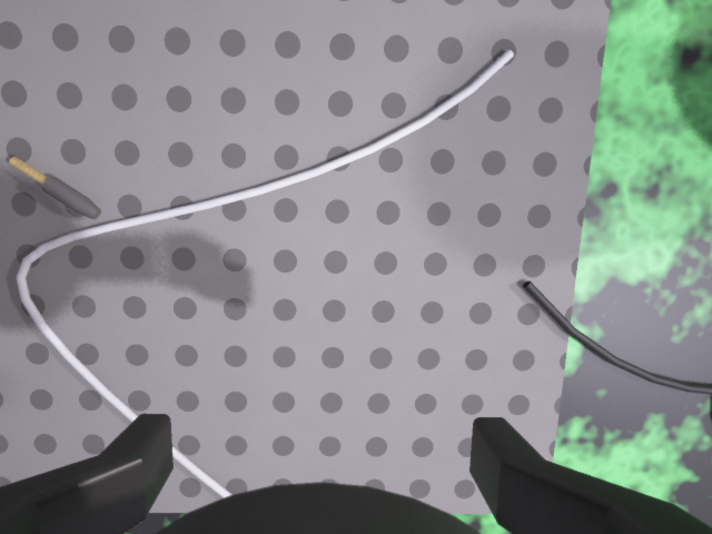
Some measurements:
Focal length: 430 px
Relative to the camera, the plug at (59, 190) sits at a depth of one hundred seventy-three millimetres.
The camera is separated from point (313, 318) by two hundred two millimetres.
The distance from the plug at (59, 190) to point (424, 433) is two hundred four millimetres.
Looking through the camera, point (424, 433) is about two hundred eighteen millimetres away.
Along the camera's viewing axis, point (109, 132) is one hundred seventy-eight millimetres out.
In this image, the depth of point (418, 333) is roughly two hundred nine millimetres.
